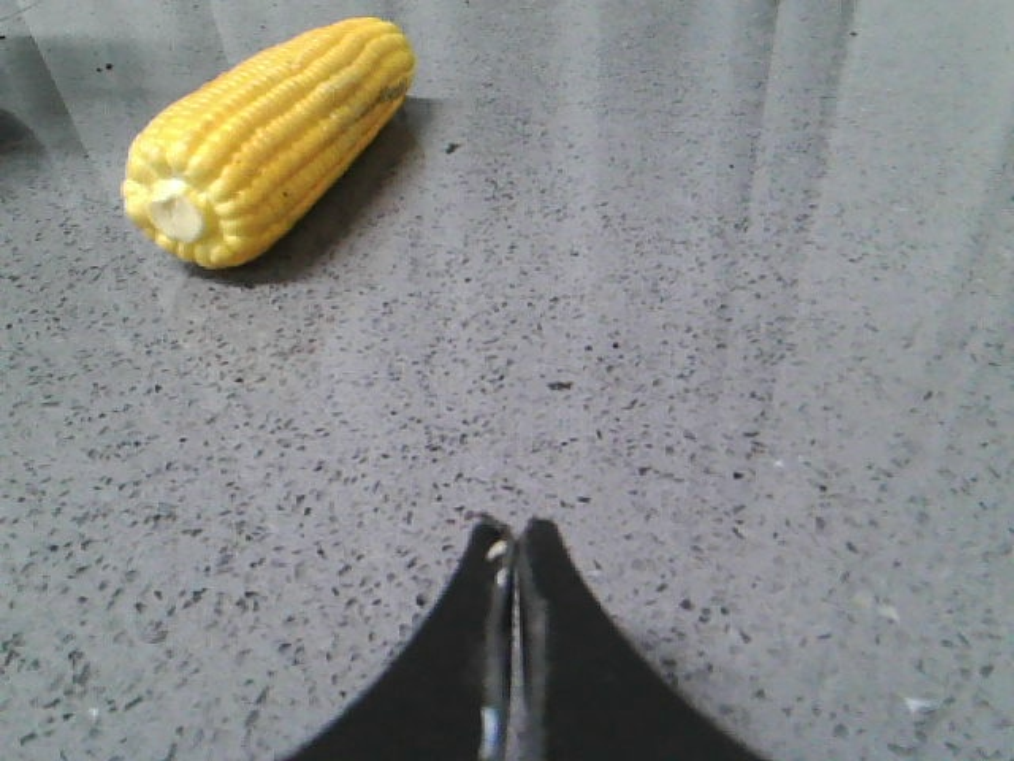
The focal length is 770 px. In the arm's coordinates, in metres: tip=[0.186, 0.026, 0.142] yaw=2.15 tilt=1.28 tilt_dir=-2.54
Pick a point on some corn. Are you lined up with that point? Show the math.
Corn: at (238, 159)
Going straight down, the gripper lands at: (530, 699)
Error right in the image ≈ -0.079 m
Error up in the image ≈ 0.146 m
Image right, in the arm's axes = (cos(yaw), sin(yaw)) = (cos(2.15), sin(2.15)) = (-0.547, 0.837)
Image up, in the arm's axes = (-sin(yaw), cos(yaw)) = (-0.837, -0.547)
Move = error right × image right + error up × image up = -0.079 × (-0.547, 0.837) + 0.146 × (-0.837, -0.547) = (-0.079, -0.146) m
New position = tip + move = (0.186, 0.026) + (-0.079, -0.146) = (0.107, -0.120) m
Length of the move = √((-0.079)² + (-0.146)²) = 0.166 m
Lined up (within 0.02 m)? 0.166 ≥ 0.02, so no
